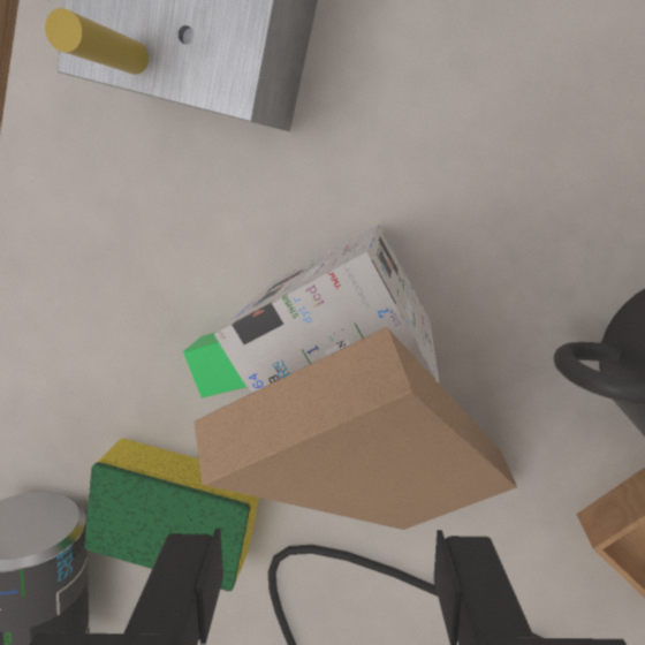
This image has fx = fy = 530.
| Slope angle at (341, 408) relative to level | 44 degrees |
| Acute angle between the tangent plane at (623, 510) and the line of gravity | 0 degrees |
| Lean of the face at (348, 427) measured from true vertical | 45 degrees |
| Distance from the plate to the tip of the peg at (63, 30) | 47 mm |
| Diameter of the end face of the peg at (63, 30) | 13 mm |
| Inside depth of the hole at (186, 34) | 5 mm |
